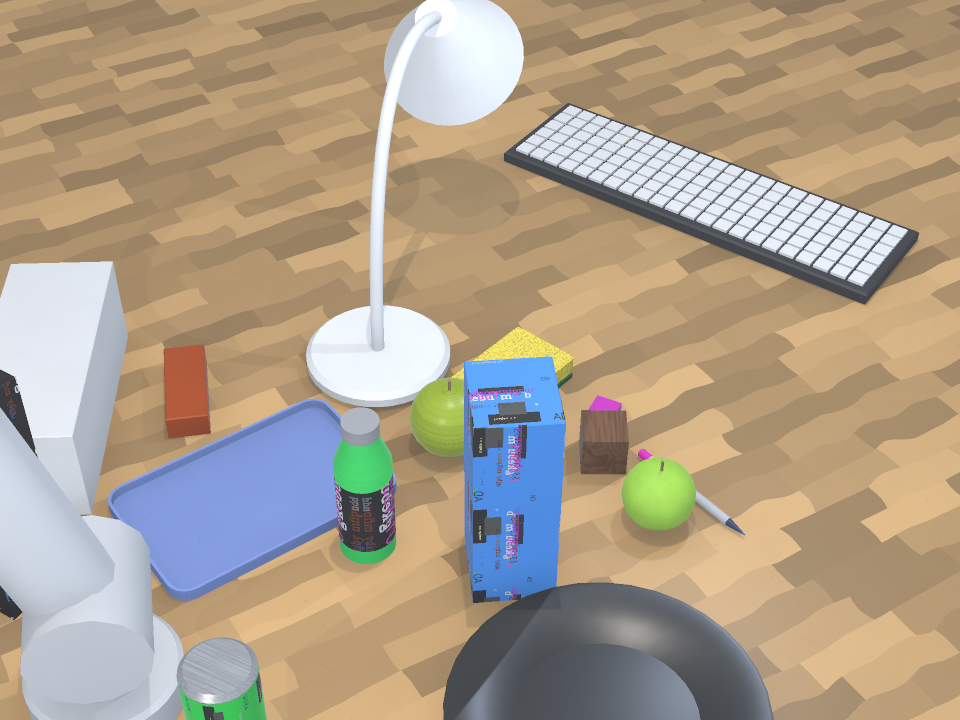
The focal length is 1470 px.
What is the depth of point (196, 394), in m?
1.318
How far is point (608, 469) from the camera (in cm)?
127.6
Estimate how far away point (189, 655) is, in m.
0.967
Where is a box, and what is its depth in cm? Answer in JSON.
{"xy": [65, 364], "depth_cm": 124.4}
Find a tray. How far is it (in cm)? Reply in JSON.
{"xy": [236, 500], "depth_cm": 125.0}
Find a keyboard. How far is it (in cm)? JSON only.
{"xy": [716, 201], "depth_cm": 155.8}
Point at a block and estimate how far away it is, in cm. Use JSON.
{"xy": [603, 442], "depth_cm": 125.4}
